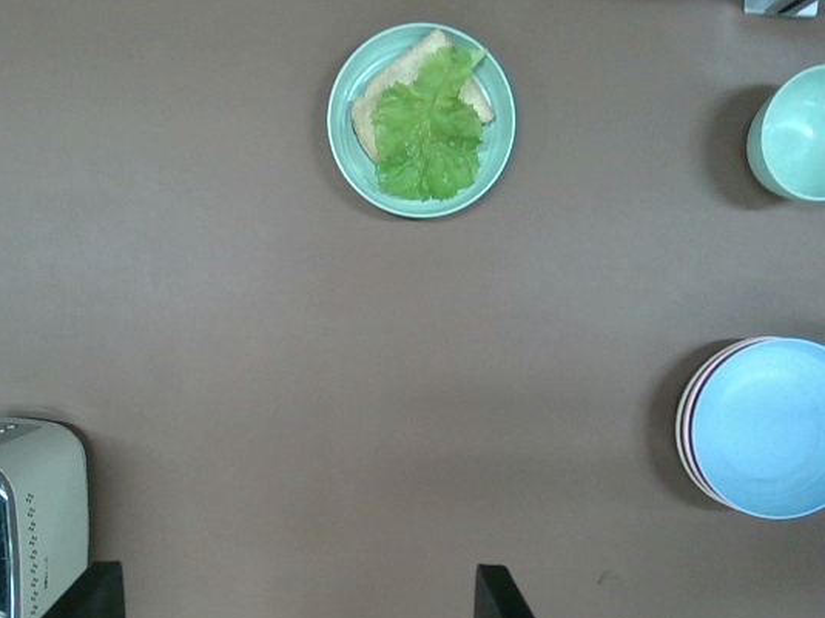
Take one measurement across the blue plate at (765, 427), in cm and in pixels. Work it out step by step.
Real size ~ 19.2 cm
Edge pixels: (757, 344), (757, 515)
Size in the image = 515 - 344 = 171 px
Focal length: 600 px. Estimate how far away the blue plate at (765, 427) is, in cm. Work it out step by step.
Distance from the camera = focal length * real size / size in the image = 600 * 19.2 / 171 = 67.4 cm
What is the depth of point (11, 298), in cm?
66.0
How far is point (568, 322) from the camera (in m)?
0.68
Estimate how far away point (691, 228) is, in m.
0.67
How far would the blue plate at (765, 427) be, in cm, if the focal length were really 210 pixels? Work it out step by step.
Distance from the camera = focal length * real size / size in the image = 210 * 19.2 / 171 = 23.6 cm
